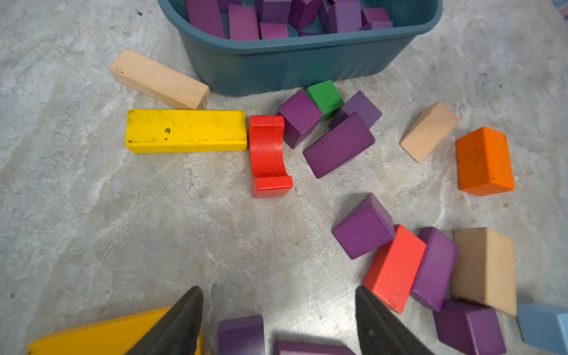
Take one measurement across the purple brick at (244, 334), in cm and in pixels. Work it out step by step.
Physical size ~ 3.0 cm
Endpoints: (217, 334), (264, 334)
Size in pixels = 264 - 217 = 47 px
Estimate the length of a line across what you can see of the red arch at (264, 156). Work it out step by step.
Physical size ~ 2.8 cm
Endpoints: (250, 157), (283, 155)
Size in pixels = sqrt((283 - 250)**2 + (157 - 155)**2) = 33 px
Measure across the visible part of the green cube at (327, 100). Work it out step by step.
Physical size ~ 3.0 cm
Endpoints: (316, 84), (335, 110)
Size in pixels = sqrt((335 - 316)**2 + (110 - 84)**2) = 32 px
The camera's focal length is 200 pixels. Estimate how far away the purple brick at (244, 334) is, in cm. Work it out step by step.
Distance from the camera = focal length * physical size / size in pixels = 200 * 3.0 / 47 = 12.8 cm
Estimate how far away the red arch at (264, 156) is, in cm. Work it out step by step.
Distance from the camera = focal length * physical size / size in pixels = 200 * 2.8 / 33 = 17.0 cm
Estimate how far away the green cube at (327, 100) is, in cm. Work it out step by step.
Distance from the camera = focal length * physical size / size in pixels = 200 * 3.0 / 32 = 18.8 cm
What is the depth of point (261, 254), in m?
0.16
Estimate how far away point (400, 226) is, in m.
0.17
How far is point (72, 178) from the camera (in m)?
0.15
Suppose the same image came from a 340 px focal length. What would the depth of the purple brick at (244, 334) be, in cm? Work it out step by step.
Distance from the camera = focal length * physical size / size in pixels = 340 * 3.0 / 47 = 21.7 cm
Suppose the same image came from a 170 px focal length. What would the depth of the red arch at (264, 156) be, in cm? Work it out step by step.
Distance from the camera = focal length * physical size / size in pixels = 170 * 2.8 / 33 = 14.4 cm
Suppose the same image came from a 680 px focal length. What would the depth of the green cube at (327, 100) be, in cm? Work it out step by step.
Distance from the camera = focal length * physical size / size in pixels = 680 * 3.0 / 32 = 63.8 cm
